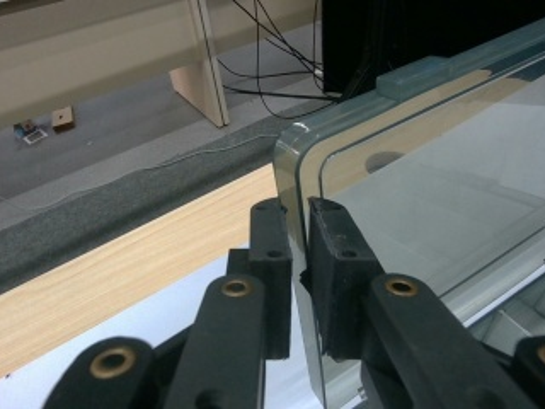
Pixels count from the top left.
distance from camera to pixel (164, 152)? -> Pixel (164, 152) sits 1.67 metres from the camera.
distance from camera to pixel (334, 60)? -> Pixel (334, 60) sits 1.43 metres from the camera.
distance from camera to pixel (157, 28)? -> Pixel (157, 28) sits 1.38 metres from the camera.
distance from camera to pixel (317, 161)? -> Pixel (317, 161) sits 0.11 metres from the camera.
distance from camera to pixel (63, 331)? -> Pixel (63, 331) sits 0.27 metres from the camera.
